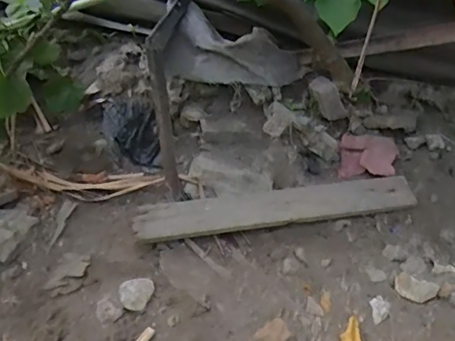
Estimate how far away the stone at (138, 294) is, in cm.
92.0
